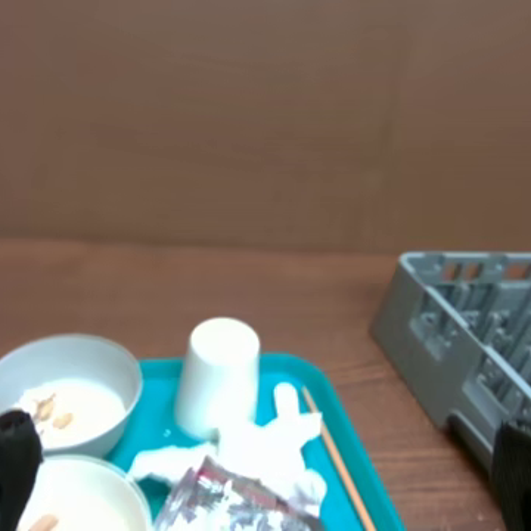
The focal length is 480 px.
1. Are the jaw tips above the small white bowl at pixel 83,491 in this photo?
Yes.
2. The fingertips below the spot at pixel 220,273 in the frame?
Yes.
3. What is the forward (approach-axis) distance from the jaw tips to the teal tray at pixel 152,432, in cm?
23.0 centimetres.
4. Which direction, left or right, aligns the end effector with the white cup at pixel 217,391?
Left.
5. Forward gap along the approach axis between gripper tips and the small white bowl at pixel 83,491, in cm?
15.3 centimetres.
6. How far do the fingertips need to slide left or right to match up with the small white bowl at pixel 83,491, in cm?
Left 12.4 centimetres.
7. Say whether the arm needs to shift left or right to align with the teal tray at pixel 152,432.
Left.
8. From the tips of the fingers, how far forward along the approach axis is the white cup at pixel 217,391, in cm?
23.3 centimetres.
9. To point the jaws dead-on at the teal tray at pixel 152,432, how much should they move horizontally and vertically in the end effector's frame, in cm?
Left 9.6 centimetres; down 23.2 centimetres.
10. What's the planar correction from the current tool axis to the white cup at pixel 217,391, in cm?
Left 3.9 centimetres; down 18.9 centimetres.
